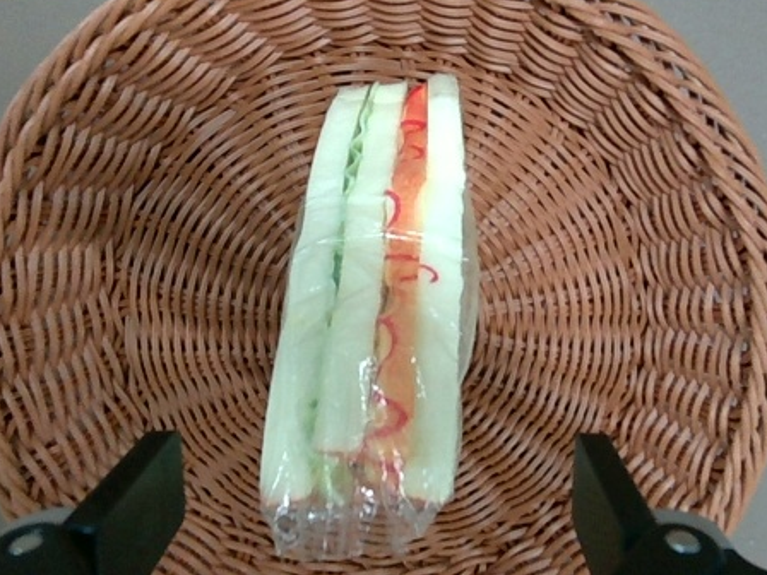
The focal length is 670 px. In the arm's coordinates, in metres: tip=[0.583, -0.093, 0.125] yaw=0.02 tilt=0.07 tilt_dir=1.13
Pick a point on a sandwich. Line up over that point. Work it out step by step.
Sandwich: at (379, 315)
Where the gripper would land: (383, 442)
Offset right in the picture ≈ -0.001 m
Offset up in the picture ≈ 0.028 m
Picture right, in the arm's axes = (cos(yaw), sin(yaw)) = (cos(0.02), sin(0.02)) = (1.000, 0.020)
Picture up, in the arm's axes = (-sin(yaw), cos(yaw)) = (-0.020, 1.000)
Move = offset right × picture right + offset up × picture up = -0.001 × (1.000, 0.020) + 0.028 × (-0.020, 1.000) = (-0.002, 0.028) m
Goal = tip + move = (0.583, -0.093) + (-0.002, 0.028) = (0.581, -0.065) m
Distance to move = √((-0.002)² + 0.028²) = 0.028 m
Lined up before moving (within 0.02 m)? 0.028 ≥ 0.02, so no
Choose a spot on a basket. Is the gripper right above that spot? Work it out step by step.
Basket: at (105, 238)
Where the gripper would land: (383, 442)
Offset right in the picture ≈ -0.113 m
Offset up in the picture ≈ 0.040 m
Picture right, in the arm's axes = (cos(yaw), sin(yaw)) = (cos(0.02), sin(0.02)) = (1.000, 0.020)
Picture up, in the arm's axes = (-sin(yaw), cos(yaw)) = (-0.020, 1.000)
Move = offset right × picture right + offset up × picture up = -0.113 × (1.000, 0.020) + 0.040 × (-0.020, 1.000) = (-0.114, 0.038) m
Goal = tip + move = (0.583, -0.093) + (-0.114, 0.038) = (0.469, -0.055) m
Distance to move = √((-0.114)² + 0.038²) = 0.120 m
Lined up (within 0.02 m)? 0.120 ≥ 0.02, so no
